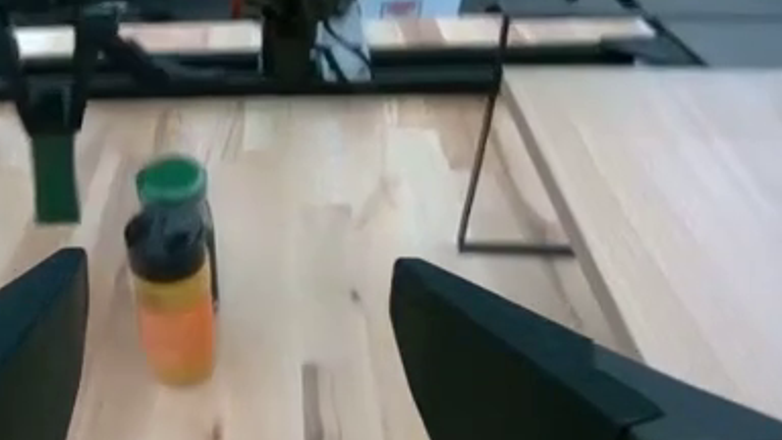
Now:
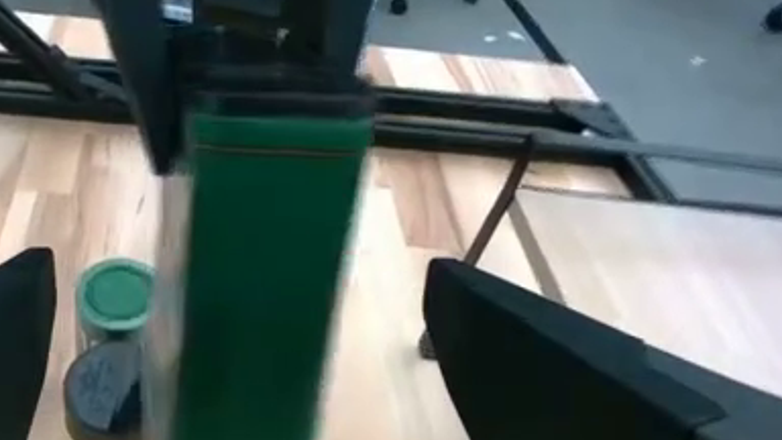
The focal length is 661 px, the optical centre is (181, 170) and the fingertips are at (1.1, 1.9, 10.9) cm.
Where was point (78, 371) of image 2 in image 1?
[142, 223]
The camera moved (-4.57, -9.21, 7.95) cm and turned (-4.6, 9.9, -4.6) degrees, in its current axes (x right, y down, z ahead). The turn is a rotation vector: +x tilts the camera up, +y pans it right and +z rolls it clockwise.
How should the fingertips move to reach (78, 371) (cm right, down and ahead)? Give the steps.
Same point in image 1: (142, 223)
Lens distortion: small
With the camera's turn undone = (142, 223) rotated by (4.6, -9.9, 4.6) degrees = (23, 162)
Parallax in y = 162 − 371 = -209 px
Pixels from centre = 162 − 170 = -8 px
Depth = (focal length × move down − pixels from centre × move ahead) ÷ parallax = (661 × (-9.21) − (-8) × 7.95) ÷ (-209) = (-6087.81 − (-63.6)) ÷ (-209) = -6024.21 ÷ (-209) = 28.8 cm
Right of the camera = (x − centre x) × depth ÷ focal length = (78 − 181) × 28.8 ÷ 661 = -4.5 cm
Down from the camera = (y − centre y) × depth ÷ focal length = (371 − 170) × 28.8 ÷ 661 = 8.8 cm
Offset = (right, down, depth) − fingertips = (-4.5, 8.8, 28.8) − (1.1, 1.9, 10.9) = (-5.6, 6.9, 17.9) cm
Between the fingers? no
